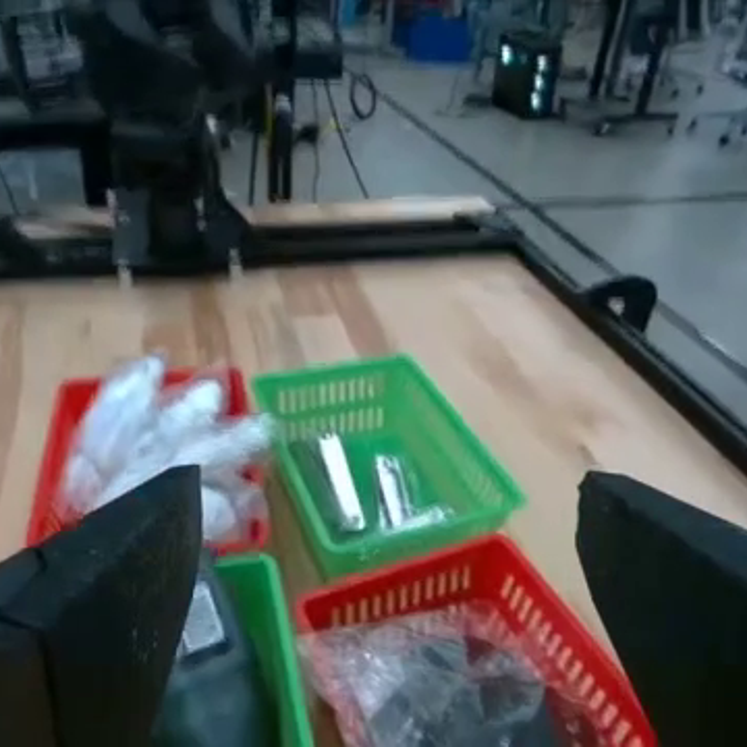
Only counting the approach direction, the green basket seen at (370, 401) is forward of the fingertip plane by 0.337 m.
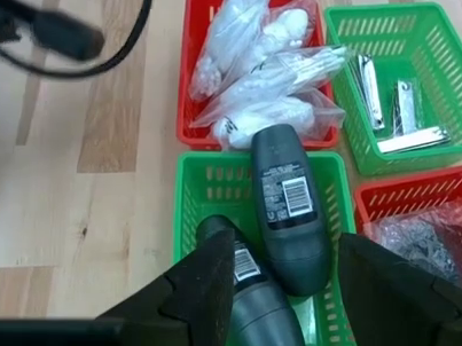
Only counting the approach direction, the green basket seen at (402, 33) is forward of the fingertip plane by 0.287 m.
